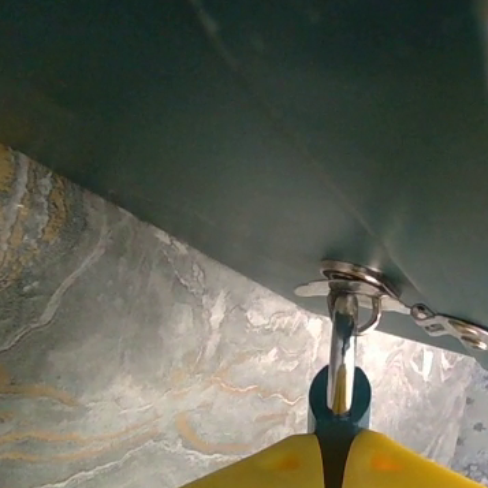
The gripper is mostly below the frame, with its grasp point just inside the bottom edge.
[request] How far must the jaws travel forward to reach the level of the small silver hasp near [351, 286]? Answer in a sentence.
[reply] The small silver hasp near [351, 286] is 0.010 m ahead.
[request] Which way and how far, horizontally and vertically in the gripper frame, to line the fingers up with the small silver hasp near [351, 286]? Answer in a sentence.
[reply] The sideways and vertical offset from the gripper's axis to the small silver hasp near [351, 286] is 0.003 m to the right and 0.030 m up.
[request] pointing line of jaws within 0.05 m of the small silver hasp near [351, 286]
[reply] Yep.
